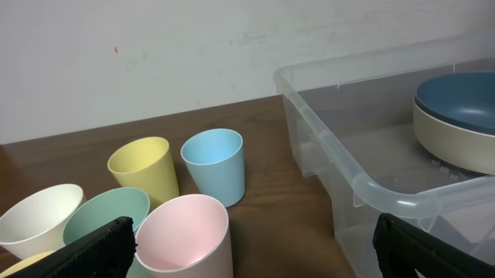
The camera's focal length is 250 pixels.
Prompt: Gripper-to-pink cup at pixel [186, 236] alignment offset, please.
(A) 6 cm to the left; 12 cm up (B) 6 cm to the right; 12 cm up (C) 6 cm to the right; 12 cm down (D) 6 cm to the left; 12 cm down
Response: D

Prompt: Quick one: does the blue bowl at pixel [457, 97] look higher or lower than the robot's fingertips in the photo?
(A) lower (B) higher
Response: B

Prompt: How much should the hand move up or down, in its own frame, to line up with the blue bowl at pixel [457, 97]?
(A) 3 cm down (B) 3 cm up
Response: A

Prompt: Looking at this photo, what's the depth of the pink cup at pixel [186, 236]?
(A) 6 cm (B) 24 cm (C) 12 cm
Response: B

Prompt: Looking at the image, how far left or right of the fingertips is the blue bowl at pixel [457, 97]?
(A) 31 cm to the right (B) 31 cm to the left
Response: A

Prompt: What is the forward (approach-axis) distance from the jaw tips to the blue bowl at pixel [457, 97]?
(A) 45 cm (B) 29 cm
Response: B

